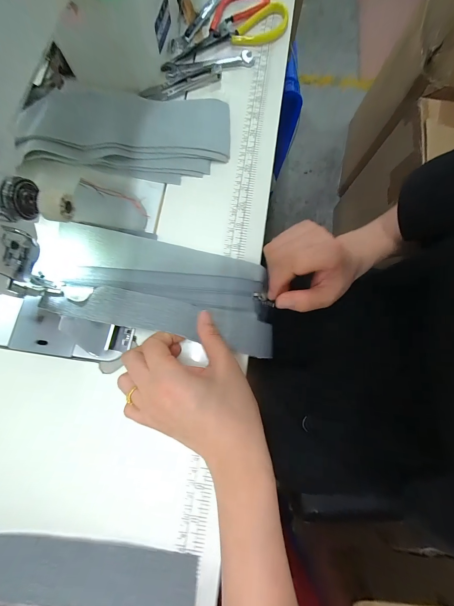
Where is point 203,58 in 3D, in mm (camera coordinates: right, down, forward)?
(-31, -321, 326)

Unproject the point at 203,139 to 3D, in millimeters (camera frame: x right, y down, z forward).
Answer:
(-28, -189, 288)

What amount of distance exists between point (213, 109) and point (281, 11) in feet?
0.64

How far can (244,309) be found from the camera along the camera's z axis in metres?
0.26

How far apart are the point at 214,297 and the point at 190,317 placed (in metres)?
0.03

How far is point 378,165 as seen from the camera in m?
0.85

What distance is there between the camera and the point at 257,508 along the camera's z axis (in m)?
0.17

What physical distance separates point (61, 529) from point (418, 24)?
1308 millimetres

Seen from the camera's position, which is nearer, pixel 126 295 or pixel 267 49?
pixel 126 295

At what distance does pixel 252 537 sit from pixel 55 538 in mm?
178

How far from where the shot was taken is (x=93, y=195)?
0.929ft

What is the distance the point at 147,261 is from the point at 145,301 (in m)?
0.05

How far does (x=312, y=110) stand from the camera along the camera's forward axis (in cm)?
108.7

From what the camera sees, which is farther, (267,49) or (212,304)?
(267,49)

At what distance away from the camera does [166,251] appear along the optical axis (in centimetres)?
27.6

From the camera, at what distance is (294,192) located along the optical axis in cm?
105.7

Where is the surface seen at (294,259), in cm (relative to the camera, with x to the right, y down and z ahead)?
(6.5, -4.2, 24.5)

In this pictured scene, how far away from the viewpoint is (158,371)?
19.6cm

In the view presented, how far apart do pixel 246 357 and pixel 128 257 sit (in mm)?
163

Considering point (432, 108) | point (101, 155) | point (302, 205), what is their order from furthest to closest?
point (302, 205) → point (432, 108) → point (101, 155)

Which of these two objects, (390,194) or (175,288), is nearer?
(175,288)

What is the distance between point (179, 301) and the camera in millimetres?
259

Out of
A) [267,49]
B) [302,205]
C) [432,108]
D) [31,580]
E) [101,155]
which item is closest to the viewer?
[31,580]
